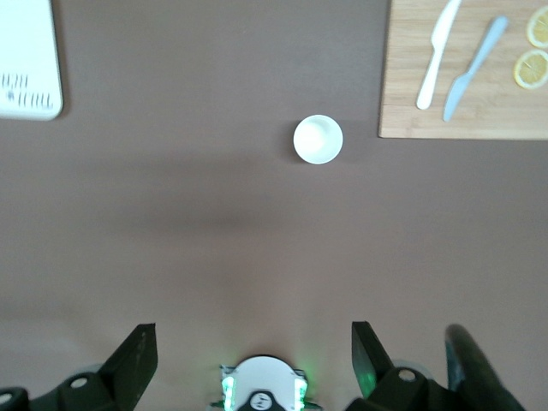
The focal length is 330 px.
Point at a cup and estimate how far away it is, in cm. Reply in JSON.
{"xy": [318, 134], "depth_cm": 58.1}
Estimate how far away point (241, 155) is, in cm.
60.7
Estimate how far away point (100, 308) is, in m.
0.701
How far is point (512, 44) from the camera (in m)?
0.537
